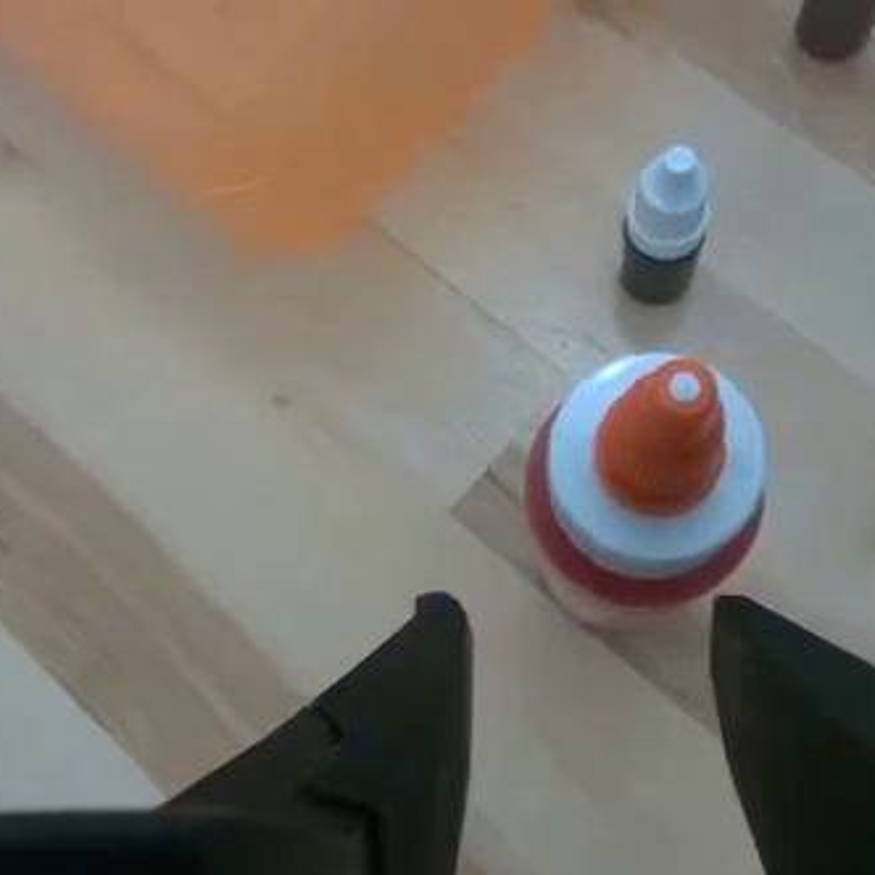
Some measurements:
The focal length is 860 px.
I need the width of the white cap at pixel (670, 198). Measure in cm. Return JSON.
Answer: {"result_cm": 1.5}
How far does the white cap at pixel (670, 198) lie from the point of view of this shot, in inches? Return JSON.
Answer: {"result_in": 6.8}
